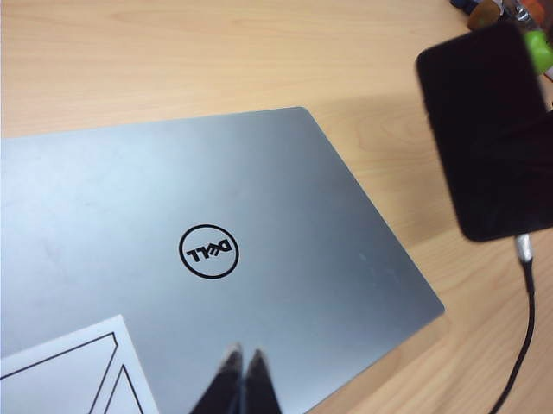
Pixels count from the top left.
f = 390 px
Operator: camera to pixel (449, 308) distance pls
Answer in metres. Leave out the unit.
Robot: 0.34
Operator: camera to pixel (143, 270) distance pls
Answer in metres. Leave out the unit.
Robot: 0.23
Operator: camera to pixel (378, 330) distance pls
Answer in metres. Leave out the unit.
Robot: 0.28
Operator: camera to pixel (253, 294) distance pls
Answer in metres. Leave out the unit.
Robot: 0.25
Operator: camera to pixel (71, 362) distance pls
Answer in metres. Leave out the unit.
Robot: 0.19
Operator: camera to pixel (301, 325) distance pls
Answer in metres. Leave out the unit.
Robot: 0.26
